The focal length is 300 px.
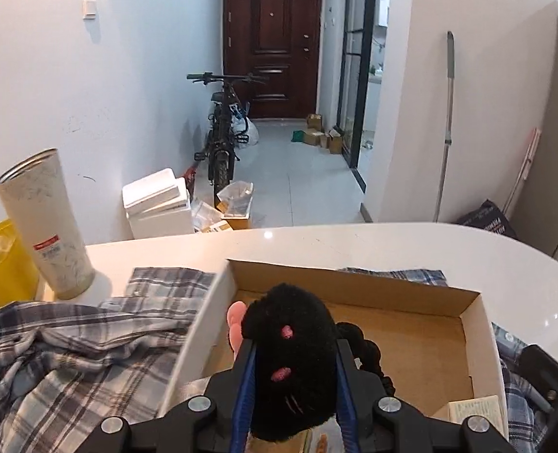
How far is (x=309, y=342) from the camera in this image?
103 mm

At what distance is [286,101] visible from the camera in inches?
145.76

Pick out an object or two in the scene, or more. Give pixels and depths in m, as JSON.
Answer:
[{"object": "black plush toy", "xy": [291, 361], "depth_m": 0.098}, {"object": "cardboard box", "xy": [484, 332], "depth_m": 0.194}]

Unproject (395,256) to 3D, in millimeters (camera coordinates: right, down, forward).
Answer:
(149, 36, 360)

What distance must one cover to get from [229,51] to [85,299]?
383.2cm

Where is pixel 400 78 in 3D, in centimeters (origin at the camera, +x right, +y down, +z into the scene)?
(53.6, -70.5, 116.8)

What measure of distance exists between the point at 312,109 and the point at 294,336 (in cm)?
401.7

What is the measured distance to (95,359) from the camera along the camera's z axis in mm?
211

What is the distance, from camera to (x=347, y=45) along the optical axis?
2333 millimetres

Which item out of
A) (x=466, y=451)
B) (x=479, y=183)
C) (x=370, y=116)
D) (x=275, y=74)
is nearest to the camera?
(x=466, y=451)

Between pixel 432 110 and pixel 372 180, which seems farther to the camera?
pixel 372 180

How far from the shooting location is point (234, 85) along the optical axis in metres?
3.557

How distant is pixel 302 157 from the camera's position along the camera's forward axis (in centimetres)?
270.0

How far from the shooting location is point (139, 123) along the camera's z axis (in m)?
1.373

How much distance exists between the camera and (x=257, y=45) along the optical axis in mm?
3274

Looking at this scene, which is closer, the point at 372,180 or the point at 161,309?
the point at 161,309

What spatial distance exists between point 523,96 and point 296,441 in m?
1.810

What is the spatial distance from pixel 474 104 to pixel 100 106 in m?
1.668
